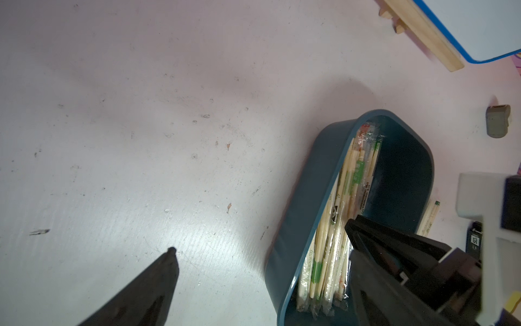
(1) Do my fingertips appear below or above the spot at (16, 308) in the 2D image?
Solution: In the 2D image, the fingertips are above the spot at (16, 308).
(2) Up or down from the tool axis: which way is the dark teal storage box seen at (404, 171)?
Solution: Shift down.
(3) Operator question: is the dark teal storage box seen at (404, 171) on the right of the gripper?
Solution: Yes.
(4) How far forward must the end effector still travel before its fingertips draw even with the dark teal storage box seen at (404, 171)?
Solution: Looks like 15.9 centimeters.
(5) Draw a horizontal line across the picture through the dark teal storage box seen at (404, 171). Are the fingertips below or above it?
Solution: In the picture, the fingertips are below the dark teal storage box seen at (404, 171).
